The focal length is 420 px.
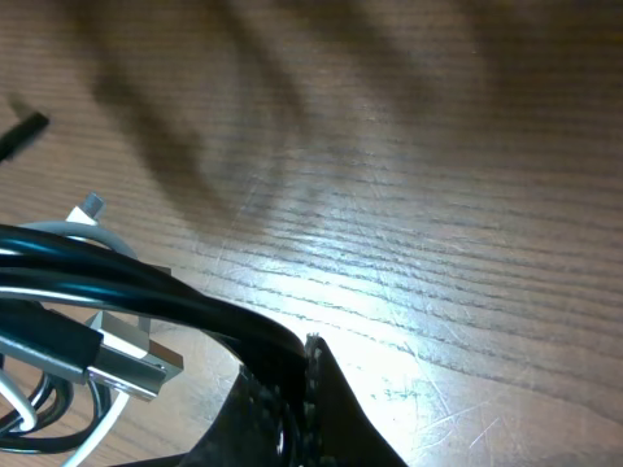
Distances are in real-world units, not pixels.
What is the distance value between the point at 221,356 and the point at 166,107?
115mm

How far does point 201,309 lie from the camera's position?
3.15 inches

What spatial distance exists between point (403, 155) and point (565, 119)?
49 mm

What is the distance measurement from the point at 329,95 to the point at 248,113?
1.28 inches

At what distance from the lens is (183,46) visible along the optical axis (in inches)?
6.42

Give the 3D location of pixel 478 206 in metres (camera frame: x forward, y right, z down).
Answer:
(0.148, 0.057, -0.009)

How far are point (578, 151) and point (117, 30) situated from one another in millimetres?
177

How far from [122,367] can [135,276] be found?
0.041 metres

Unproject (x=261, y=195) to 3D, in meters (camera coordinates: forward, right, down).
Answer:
(0.169, -0.020, -0.015)

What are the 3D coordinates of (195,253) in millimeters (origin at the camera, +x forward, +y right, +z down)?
(185, -52, 9)

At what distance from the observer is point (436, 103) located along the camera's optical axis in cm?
14.4

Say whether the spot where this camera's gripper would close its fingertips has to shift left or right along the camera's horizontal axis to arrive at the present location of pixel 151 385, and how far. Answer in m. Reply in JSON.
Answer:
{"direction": "left", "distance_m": 0.034}

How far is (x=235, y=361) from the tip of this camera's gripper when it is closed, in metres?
0.105

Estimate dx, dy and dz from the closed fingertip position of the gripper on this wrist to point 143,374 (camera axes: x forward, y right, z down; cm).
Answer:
(1.1, -3.6, 0.2)

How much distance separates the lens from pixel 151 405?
217mm

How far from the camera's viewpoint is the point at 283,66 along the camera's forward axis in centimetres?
15.5

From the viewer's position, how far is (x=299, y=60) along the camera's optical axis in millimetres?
152

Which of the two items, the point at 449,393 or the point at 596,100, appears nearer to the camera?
the point at 596,100

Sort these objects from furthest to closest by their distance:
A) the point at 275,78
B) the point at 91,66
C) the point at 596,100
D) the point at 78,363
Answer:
the point at 91,66 > the point at 275,78 > the point at 596,100 > the point at 78,363

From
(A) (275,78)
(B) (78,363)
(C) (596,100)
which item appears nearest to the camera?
(B) (78,363)

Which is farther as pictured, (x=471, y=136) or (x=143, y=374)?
(x=471, y=136)

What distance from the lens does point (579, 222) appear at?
0.141 m

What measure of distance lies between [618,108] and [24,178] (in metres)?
0.249

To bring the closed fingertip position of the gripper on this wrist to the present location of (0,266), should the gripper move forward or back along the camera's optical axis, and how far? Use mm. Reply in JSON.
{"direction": "back", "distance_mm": 29}

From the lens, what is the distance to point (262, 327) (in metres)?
0.088

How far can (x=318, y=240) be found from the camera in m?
0.167

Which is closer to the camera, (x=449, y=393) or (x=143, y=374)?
(x=143, y=374)
